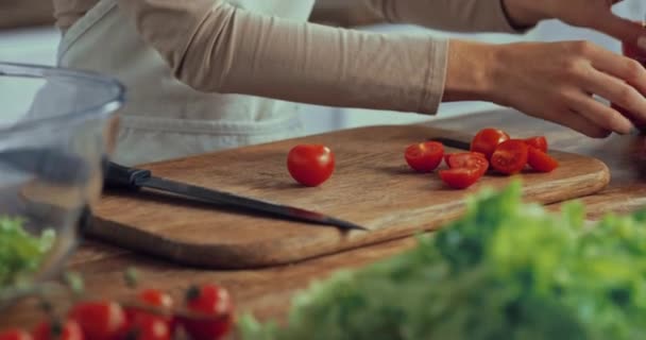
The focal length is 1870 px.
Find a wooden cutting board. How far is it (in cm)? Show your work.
Location: (346, 198)
Endpoints: (87, 232), (606, 168)
Apparent size = √((606 − 87)² + (232 − 168)²) = 523 px
True size ≈ 45.6 cm
Depth = focal length × true size / apparent size = 1870 × 45.6 / 523 = 163.0 cm
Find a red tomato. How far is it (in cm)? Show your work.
Location: (153, 302)
Endpoints: (125, 307), (171, 308)
Apparent size = √((171 − 125)² + (308 − 307)²) = 46 px
True size ≈ 3.2 cm
Depth = focal length × true size / apparent size = 1870 × 3.2 / 46 = 130.1 cm
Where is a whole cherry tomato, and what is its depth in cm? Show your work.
Location: (310, 164)
Endpoints: (287, 163), (334, 165)
Apparent size = √((334 − 287)² + (165 − 163)²) = 47 px
True size ≈ 4.2 cm
Depth = focal length × true size / apparent size = 1870 × 4.2 / 47 = 167.1 cm
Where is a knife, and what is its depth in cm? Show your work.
Location: (213, 196)
Endpoints: (106, 172), (366, 230)
Apparent size = √((366 − 106)² + (230 − 172)²) = 266 px
True size ≈ 23.2 cm
Depth = focal length × true size / apparent size = 1870 × 23.2 / 266 = 163.1 cm
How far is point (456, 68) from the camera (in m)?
1.801
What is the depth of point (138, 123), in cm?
195.8
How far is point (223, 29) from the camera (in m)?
1.761
